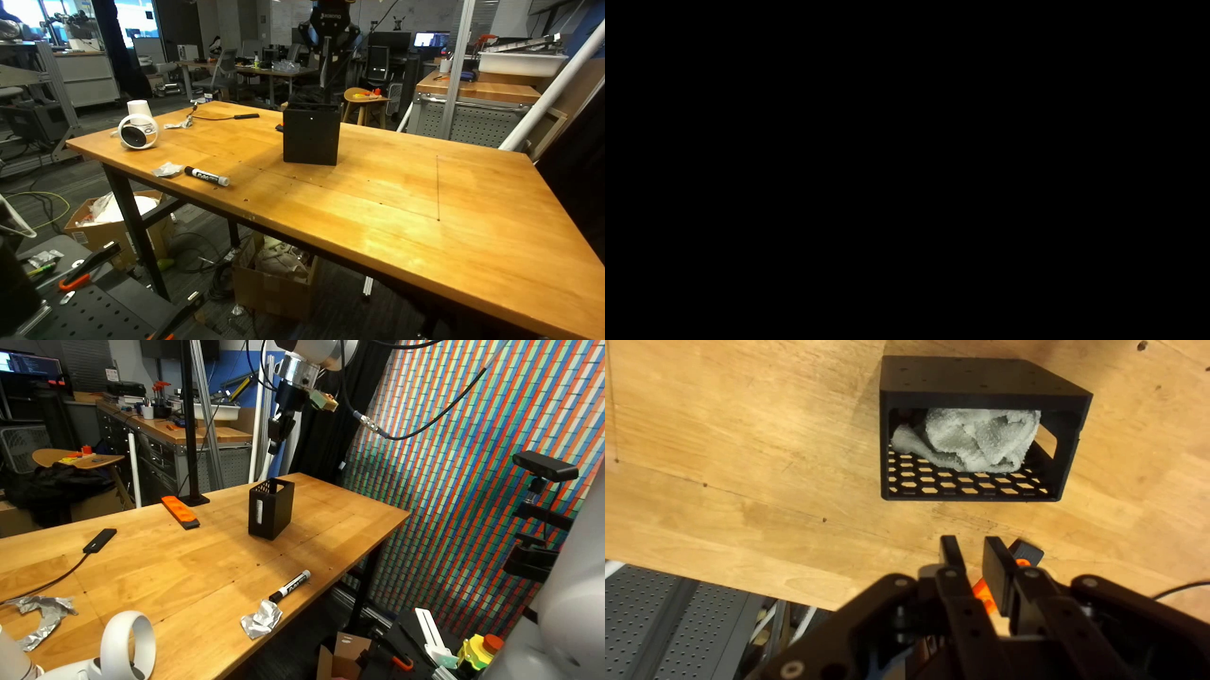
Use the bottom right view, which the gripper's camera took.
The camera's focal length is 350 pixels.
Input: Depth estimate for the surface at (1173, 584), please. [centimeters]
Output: 49.7 cm
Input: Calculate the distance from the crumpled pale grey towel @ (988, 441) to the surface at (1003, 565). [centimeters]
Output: 13.7 cm
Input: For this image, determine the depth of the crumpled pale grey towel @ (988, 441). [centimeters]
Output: 25.5 cm
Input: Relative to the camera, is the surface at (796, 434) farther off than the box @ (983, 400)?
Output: yep
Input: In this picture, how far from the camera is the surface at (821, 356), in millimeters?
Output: 318 mm
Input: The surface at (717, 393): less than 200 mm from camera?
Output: nope
